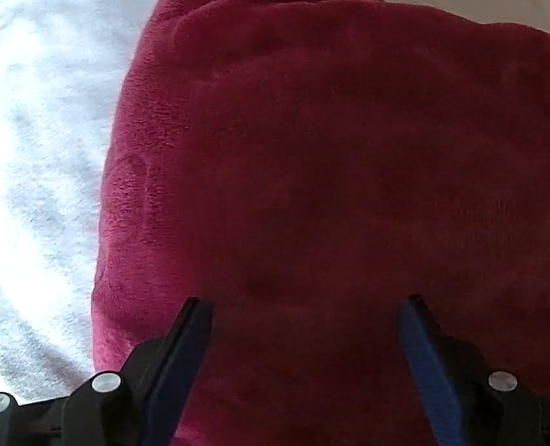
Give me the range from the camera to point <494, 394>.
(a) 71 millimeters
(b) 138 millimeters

a

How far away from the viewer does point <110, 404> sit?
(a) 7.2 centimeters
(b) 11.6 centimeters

a

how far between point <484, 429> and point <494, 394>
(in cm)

0.9 centimeters

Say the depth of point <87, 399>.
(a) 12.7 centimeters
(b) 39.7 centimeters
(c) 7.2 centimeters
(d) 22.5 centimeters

c

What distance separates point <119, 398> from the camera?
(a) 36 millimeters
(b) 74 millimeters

b

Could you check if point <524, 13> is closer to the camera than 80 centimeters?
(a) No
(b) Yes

b

